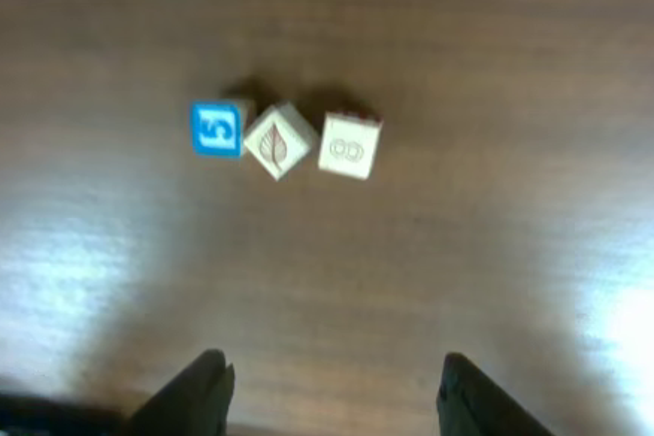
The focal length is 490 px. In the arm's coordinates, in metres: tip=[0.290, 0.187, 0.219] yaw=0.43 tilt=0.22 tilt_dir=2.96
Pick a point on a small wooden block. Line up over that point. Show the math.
Small wooden block: at (281, 139)
Going straight down, the gripper lands at: (400, 147)
Error right in the picture ≈ -0.070 m
Error up in the picture ≈ 0.007 m
Picture right, in the arm's axes = (cos(yaw), sin(yaw)) = (cos(0.43), sin(0.43)) = (0.909, 0.417)
Picture up, in the arm's axes = (-sin(yaw), cos(yaw)) = (-0.417, 0.909)
Move = error right * picture right + error up * picture up = -0.070 * (0.909, 0.417) + 0.007 * (-0.417, 0.909) = (-0.067, -0.023) m
New position = tip + move = (0.290, 0.187) + (-0.067, -0.023) = (0.223, 0.164) m
Distance to move = sqrt((-0.067)^2 + (-0.023)^2) = 0.071 m
Lined up before moving (within 0.02 m)? 0.071 >= 0.02, so no
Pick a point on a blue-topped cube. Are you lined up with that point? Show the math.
Blue-topped cube: at (218, 117)
Going straight down, the gripper lands at: (400, 147)
Error right in the picture ≈ -0.111 m
Error up in the picture ≈ 0.020 m
Picture right, in the arm's axes = (cos(yaw), sin(yaw)) = (cos(0.43), sin(0.43)) = (0.909, 0.417)
Picture up, in the arm's axes = (-sin(yaw), cos(yaw)) = (-0.417, 0.909)
Move = error right * picture right + error up * picture up = -0.111 * (0.909, 0.417) + 0.020 * (-0.417, 0.909) = (-0.109, -0.028) m
New position = tip + move = (0.290, 0.187) + (-0.109, -0.028) = (0.181, 0.159) m
Distance to move = sqrt((-0.109)^2 + (-0.028)^2) = 0.113 m
Lined up (within 0.02 m)? 0.113 >= 0.02, so no
